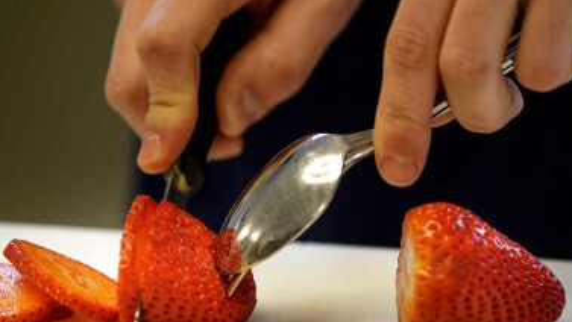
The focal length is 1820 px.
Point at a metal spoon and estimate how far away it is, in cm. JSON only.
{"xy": [304, 186], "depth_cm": 51.4}
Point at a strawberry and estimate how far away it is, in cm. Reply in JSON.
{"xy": [469, 280], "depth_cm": 49.4}
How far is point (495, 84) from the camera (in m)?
0.488
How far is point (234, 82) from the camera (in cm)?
58.8
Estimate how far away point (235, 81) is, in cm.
58.7
